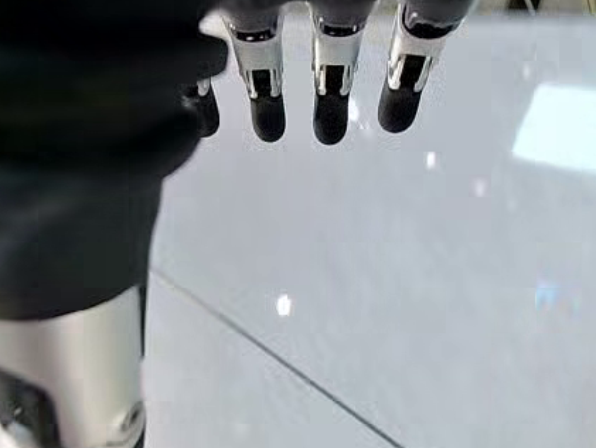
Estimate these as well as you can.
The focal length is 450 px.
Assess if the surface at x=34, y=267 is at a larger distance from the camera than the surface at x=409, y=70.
No.
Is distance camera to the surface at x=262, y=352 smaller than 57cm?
No.
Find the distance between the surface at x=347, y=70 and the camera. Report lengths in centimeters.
16.9cm.
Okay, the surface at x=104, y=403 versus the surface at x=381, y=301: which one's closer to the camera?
The surface at x=104, y=403.
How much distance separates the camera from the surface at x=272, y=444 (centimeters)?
85.2cm.
